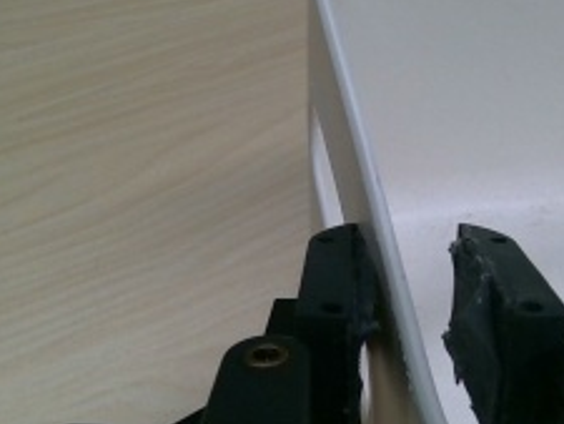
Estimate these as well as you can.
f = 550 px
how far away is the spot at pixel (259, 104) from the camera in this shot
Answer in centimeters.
The spot at pixel (259, 104) sits about 31.1 centimeters away.
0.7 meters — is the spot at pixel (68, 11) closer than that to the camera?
Yes.
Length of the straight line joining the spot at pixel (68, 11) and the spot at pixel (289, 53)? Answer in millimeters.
The distance is about 142 millimeters.
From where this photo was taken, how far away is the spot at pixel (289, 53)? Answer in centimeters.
It's 33.9 centimeters away.
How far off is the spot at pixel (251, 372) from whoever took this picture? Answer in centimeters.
That's 6.9 centimeters.
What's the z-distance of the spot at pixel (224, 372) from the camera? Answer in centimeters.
That's 7.0 centimeters.
